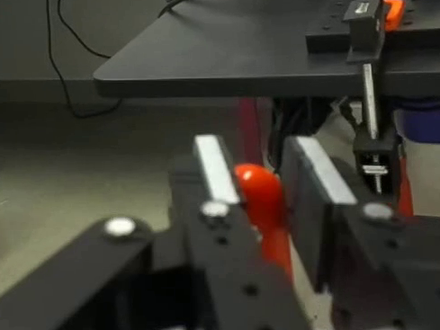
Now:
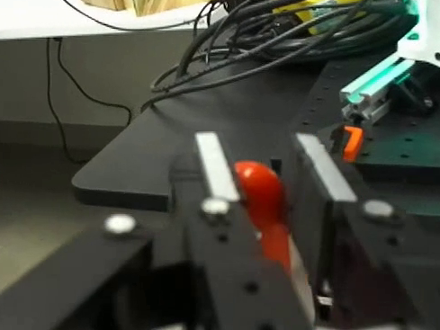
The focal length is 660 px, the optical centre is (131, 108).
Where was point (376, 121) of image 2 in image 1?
out of view
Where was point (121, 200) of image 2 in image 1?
[147, 90]
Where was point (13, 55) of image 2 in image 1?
[11, 12]
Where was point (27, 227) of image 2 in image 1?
[34, 183]
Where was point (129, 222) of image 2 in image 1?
on the gripper
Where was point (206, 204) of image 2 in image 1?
on the gripper
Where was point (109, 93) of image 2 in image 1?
[111, 47]
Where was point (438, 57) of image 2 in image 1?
out of view
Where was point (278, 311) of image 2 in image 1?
on the gripper
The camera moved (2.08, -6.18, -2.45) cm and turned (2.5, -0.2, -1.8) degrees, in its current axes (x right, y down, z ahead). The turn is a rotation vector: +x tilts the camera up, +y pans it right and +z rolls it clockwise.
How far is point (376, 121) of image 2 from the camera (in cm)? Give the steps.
Match in image 1: out of view, so can't triangulate
Estimated depth: about 49.0 cm
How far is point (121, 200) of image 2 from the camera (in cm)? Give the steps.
Match in image 1: (147, 90)
Lens distortion: small
With the camera's turn undone = (147, 90) rotated by (-2.5, 0.2, 1.8) degrees = (149, 119)
Disparity in y = 119 - 200 = -81 px
Pixels from centre = 119 - 108 = 11 px
Depth = (focal length * move down - pixels from centre * move ahead) / disparity = (660 * (-6.18) - 11 * (-2.45)) / (-81) = (-4078.8 - (-26.95)) / (-81) = -4051.85 / (-81) = 50.0 cm
